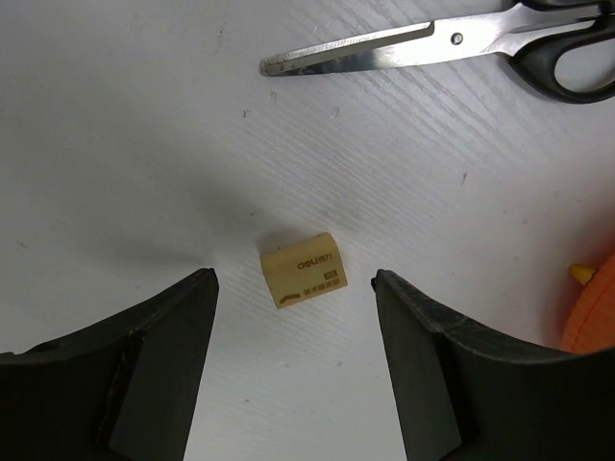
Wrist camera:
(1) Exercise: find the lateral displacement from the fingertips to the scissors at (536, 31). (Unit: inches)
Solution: About 3.6 inches to the right.
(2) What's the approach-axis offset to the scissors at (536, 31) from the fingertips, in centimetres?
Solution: 6.7 centimetres forward.
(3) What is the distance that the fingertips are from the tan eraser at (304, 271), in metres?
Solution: The gap is 0.006 metres.
